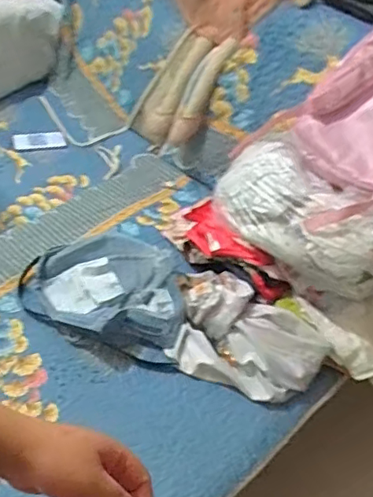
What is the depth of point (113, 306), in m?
1.325
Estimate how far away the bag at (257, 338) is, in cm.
125.2
